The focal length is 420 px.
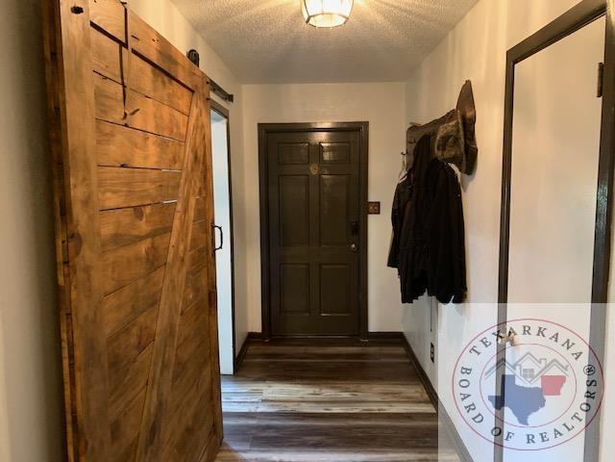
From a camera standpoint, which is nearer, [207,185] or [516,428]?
[516,428]

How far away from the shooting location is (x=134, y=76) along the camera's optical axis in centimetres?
137

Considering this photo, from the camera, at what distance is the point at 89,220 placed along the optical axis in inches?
43.4

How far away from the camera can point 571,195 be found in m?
1.29

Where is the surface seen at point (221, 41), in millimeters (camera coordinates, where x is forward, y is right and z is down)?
(2580, -529, -1161)

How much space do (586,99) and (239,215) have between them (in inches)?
107

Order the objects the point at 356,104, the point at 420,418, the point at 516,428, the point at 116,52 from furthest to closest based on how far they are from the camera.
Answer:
the point at 356,104
the point at 420,418
the point at 516,428
the point at 116,52

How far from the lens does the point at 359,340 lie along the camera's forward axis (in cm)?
391

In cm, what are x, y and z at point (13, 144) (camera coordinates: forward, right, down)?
(98, -69, -20)

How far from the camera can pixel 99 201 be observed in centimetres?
116

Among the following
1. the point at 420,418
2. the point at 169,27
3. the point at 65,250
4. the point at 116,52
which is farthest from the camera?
the point at 420,418

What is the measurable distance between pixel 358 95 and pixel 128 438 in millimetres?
3155

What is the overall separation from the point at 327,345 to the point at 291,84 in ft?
7.72

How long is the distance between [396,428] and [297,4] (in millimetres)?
2407

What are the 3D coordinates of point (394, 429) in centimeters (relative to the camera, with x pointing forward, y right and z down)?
(250, 52, 118)

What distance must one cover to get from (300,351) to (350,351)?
438 mm

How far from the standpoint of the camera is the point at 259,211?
381 cm

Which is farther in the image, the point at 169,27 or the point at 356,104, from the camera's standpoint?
the point at 356,104

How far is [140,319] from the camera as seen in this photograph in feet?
4.70

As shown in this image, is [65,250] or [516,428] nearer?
[65,250]

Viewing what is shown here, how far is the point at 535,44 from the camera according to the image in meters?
1.49

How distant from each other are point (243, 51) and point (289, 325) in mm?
2413

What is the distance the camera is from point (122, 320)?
4.29ft
